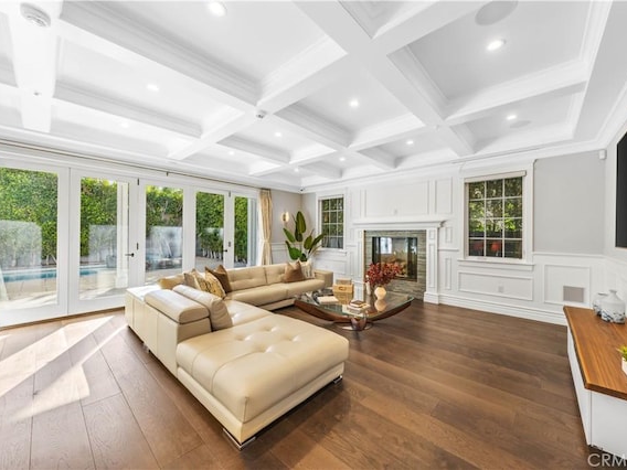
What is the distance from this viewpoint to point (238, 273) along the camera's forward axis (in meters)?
4.39

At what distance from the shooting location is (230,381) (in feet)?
5.15

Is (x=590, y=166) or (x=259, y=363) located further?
(x=590, y=166)

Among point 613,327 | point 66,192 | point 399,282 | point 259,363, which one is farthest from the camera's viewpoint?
point 399,282

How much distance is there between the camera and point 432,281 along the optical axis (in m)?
4.80

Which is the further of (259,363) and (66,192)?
(66,192)

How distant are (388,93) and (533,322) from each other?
3.79 m

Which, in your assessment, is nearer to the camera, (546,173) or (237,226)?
(546,173)

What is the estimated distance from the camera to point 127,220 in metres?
4.64

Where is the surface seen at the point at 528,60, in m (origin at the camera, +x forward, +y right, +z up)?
(2.18, 1.85, 1.50)

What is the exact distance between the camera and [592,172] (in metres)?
3.43

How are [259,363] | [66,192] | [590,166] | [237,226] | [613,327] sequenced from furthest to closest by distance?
1. [237,226]
2. [66,192]
3. [590,166]
4. [613,327]
5. [259,363]

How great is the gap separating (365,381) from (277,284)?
2791 mm

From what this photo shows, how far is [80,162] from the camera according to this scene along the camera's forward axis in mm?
4126

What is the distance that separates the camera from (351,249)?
6.16 metres

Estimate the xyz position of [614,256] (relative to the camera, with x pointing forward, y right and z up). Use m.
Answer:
(2.90, 3.51, -0.25)

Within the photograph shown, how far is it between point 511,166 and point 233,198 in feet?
17.7

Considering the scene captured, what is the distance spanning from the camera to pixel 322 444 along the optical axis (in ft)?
5.14

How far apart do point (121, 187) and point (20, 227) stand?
1.34m

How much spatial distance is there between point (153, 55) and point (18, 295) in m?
3.97

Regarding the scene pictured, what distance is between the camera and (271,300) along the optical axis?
4162mm

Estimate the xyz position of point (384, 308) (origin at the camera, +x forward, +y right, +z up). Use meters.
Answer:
(3.18, 0.88, -0.90)

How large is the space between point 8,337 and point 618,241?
22.4 ft
